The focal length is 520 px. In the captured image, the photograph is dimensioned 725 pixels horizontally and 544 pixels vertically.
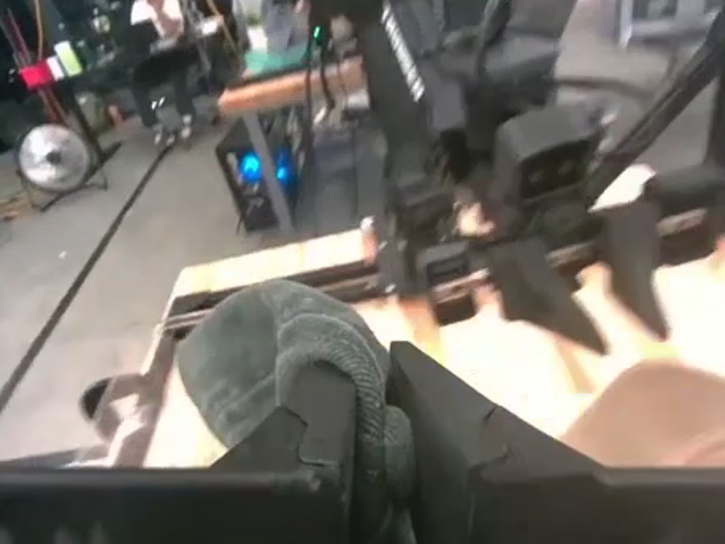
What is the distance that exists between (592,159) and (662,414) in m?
0.278

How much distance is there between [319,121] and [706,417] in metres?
3.065

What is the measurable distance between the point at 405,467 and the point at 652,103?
0.633 m

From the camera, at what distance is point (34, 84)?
3724 mm

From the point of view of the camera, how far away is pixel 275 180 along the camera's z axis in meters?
1.993

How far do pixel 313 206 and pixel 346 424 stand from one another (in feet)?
8.070

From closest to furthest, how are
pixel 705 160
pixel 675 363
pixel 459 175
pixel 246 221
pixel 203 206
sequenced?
pixel 459 175, pixel 675 363, pixel 705 160, pixel 246 221, pixel 203 206

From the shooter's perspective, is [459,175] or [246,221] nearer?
[459,175]

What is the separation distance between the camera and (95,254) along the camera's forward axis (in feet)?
9.832

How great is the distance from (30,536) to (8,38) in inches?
200.18

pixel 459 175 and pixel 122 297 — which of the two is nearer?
pixel 459 175

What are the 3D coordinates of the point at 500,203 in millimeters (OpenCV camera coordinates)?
(91, -45, 350)

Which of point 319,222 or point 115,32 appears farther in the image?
point 115,32

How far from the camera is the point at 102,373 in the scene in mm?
2063

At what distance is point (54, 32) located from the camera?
3832 mm

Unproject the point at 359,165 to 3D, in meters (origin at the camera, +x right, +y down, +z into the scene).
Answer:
(-0.022, -0.566, 2.751)

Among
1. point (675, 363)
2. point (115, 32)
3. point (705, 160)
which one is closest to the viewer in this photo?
point (675, 363)

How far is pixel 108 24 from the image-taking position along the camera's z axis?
3.685 m

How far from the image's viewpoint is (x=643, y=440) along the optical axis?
453 millimetres

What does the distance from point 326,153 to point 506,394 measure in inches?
100.86

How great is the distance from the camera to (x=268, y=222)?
260.1 centimetres

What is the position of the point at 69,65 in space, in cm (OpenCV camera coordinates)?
(-221.9, -156.1, 372.7)

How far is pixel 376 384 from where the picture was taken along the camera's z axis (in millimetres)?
86
